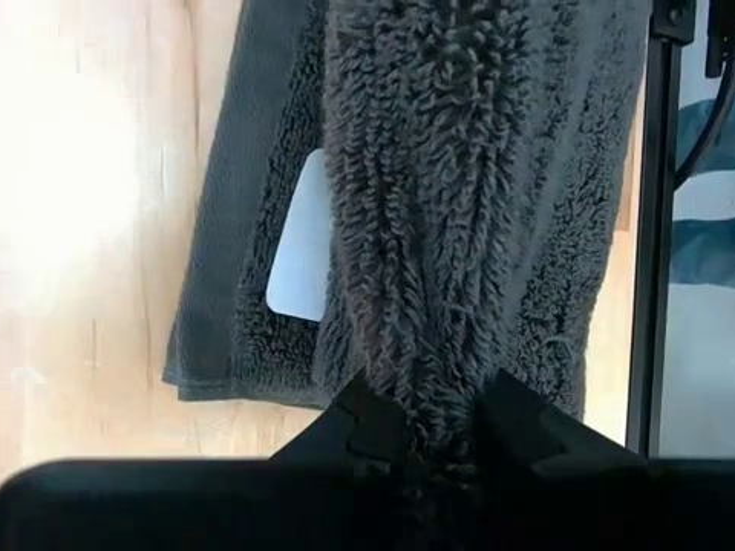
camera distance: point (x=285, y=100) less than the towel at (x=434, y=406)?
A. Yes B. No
B
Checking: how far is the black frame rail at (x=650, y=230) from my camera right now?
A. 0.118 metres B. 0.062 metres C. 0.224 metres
C
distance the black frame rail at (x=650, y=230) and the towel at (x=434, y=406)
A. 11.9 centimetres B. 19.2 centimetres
B
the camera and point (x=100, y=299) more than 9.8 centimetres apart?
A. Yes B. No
A
